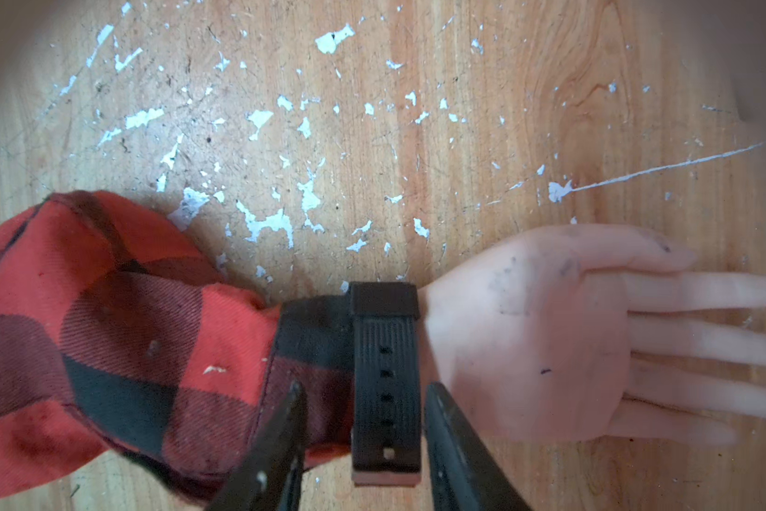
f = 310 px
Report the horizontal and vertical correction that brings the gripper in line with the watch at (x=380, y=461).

0.4 cm to the right, then 1.7 cm down

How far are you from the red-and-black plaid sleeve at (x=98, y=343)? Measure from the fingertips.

9.0 cm

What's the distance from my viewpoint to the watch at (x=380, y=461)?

9.7 cm

